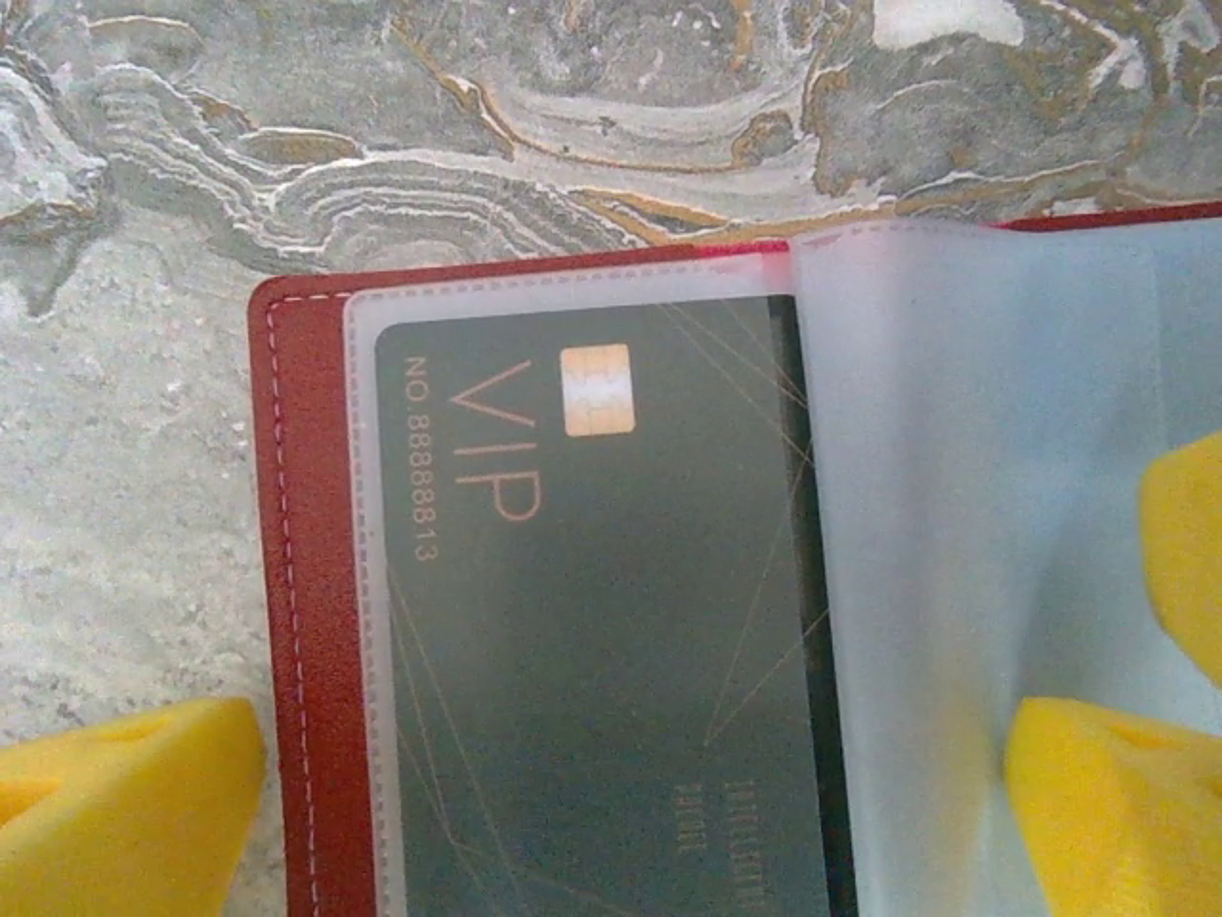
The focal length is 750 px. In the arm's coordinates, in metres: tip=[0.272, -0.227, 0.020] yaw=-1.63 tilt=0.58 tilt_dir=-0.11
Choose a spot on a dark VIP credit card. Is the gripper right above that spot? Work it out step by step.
Dark VIP credit card: pixel (611, 652)
Spot straight below the gripper: (630, 738)
Error right in the picture ≈ -0.003 m
Error up in the picture ≈ 0.011 m
Picture right, in the arm's axes = (cos(yaw), sin(yaw)) = (cos(-1.63), sin(-1.63)) = (-0.059, -0.998)
Picture up, in the arm's axes = (-sin(yaw), cos(yaw)) = (0.998, -0.059)
Move = error right · picture right + error up · picture up = -0.003 · (-0.059, -0.998) + 0.011 · (0.998, -0.059) = (0.011, 0.002) m
Goal = tip + move = (0.272, -0.227) + (0.011, 0.002) = (0.283, -0.225) m
Distance to move = √(0.011² + 0.002²) = 0.011 m
Lined up (within 0.02 m)? 0.011 < 0.02, so yes
